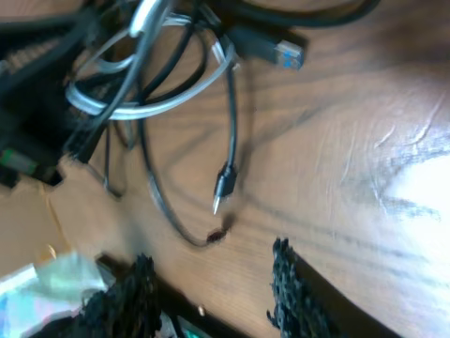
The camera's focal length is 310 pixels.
Along the direction of approach, how far does the small plug seen at (228, 174) lie ahead of the tips? A rough figure will do. Don't use digits. Answer: Twelve centimetres.
Does the hand's line of travel pass the small plug seen at (228, 174) at a distance of 1.3 centimetres or less? Answer: Nope.
